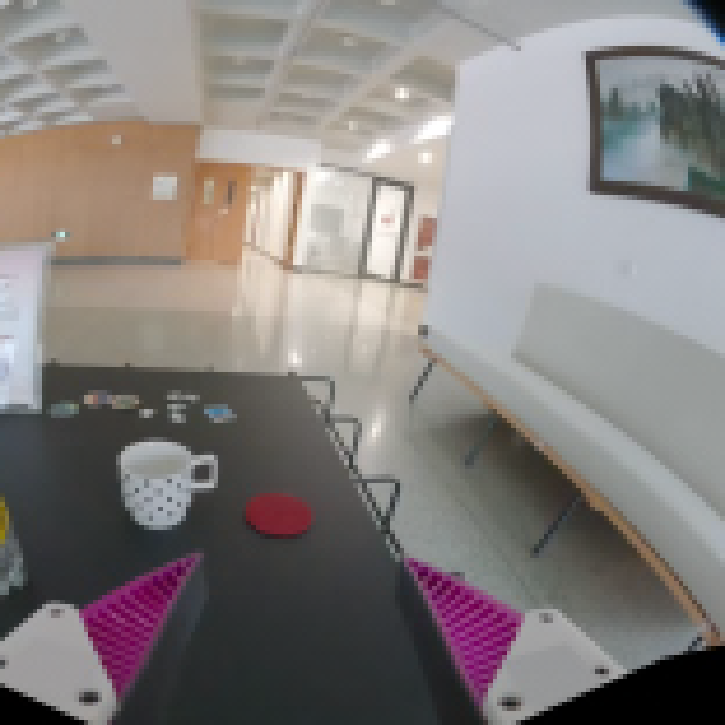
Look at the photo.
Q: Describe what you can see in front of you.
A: Your gripper's two fingers are over a table holding a mug, a flat round disc and some small items, with a bench, a framed picture and a spacious lobby beyond.
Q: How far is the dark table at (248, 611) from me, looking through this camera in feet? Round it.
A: 1 ft.
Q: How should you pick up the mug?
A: Close the gripper gently around its body or handle and keep it upright so that nothing inside spills.
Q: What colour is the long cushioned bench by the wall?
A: Light grey
